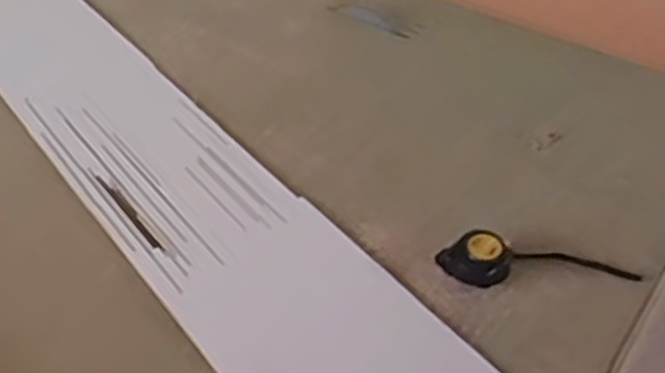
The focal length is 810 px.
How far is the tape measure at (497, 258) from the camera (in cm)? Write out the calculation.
Edges: (446, 275), (643, 276)
Actual size ≈ 21.3 cm
Size in the image = √((643 − 446)² + (276 − 275)²) = 197 px
Depth = focal length × actual size / size in the image = 810 × 21.3 / 197 = 87.6 cm
